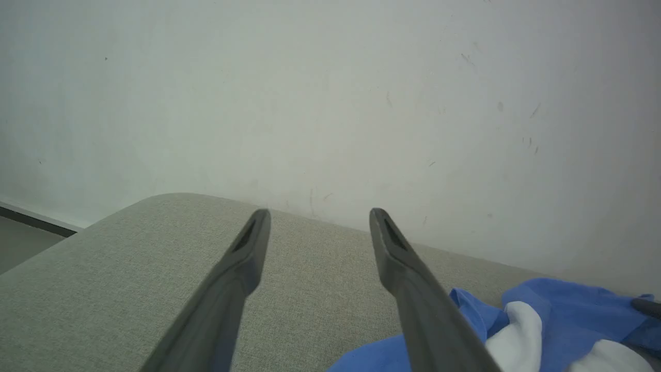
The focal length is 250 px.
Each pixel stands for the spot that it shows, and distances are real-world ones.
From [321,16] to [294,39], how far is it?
0.07 metres

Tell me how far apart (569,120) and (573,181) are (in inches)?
4.87

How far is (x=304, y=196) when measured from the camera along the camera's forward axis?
0.61 metres

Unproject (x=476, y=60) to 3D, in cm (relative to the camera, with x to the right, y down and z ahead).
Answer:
(26.8, -21.6, 45.1)

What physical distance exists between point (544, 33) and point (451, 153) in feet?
0.83

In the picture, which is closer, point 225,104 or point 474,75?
point 474,75

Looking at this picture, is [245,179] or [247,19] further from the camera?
[245,179]

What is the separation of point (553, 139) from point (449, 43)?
270 millimetres

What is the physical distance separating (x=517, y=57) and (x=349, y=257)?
0.45m

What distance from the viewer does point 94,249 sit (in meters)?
0.32

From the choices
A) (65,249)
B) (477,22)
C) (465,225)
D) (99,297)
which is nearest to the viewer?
(99,297)

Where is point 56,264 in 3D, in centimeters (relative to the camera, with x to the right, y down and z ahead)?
(-32.0, 9.9, 28.9)

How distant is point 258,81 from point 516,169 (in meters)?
0.55

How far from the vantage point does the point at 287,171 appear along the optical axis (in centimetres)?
59.6

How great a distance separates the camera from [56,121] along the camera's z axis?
670mm

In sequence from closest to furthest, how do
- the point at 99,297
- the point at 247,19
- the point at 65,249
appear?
the point at 99,297
the point at 65,249
the point at 247,19

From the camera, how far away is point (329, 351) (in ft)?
0.75

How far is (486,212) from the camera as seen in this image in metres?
0.54

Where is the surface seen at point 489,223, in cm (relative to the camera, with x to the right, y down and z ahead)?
(35.2, 9.4, 55.0)

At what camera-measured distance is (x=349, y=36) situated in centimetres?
47.6

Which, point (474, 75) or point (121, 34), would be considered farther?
point (121, 34)

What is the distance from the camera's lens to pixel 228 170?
626 mm

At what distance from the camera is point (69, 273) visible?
276mm
